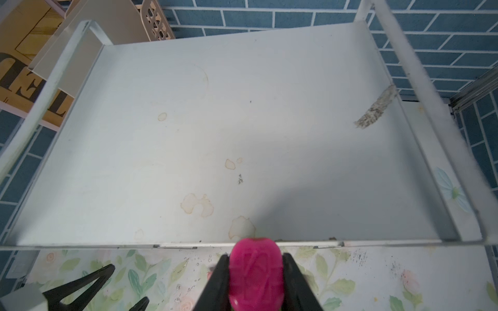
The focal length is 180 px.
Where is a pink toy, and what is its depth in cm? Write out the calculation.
Pixel: (256, 266)
Edge pixels: (229, 274), (282, 274)
Size in pixels = 282 - 229 = 53 px
Actual size: about 2.3 cm
Depth = focal length * actual size / size in pixels = 180 * 2.3 / 53 = 7.8 cm
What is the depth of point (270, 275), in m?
0.075
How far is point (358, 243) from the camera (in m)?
0.118
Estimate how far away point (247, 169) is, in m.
0.139
